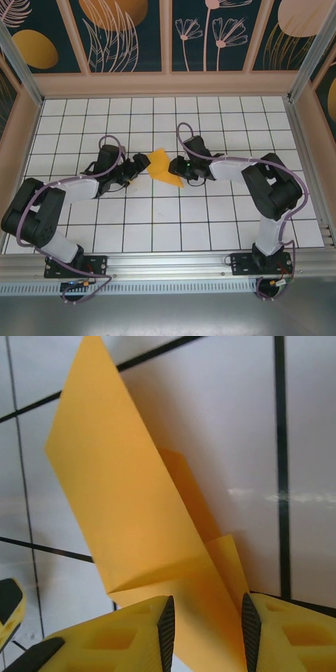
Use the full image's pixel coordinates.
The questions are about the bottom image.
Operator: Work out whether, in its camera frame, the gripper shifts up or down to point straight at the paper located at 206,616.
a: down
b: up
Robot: a
